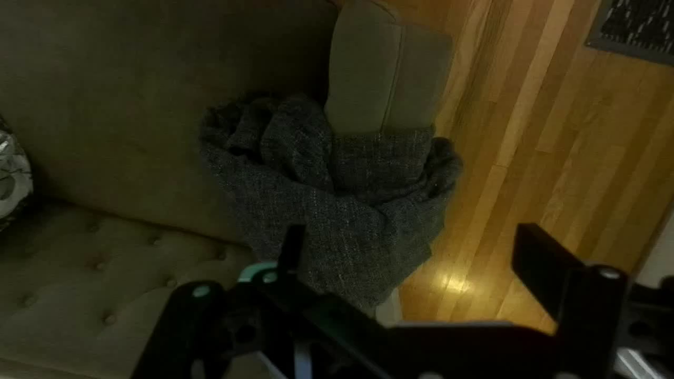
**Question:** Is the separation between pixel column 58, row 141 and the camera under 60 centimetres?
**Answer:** Nope.

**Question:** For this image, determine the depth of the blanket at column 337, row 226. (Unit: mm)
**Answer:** 525 millimetres.

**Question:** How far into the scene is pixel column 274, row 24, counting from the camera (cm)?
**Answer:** 65.9 centimetres.

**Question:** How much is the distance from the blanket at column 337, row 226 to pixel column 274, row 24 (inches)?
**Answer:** 14.8 inches.

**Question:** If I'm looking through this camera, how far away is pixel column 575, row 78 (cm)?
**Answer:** 115.3 centimetres.

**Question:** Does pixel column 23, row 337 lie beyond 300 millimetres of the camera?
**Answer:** Yep.

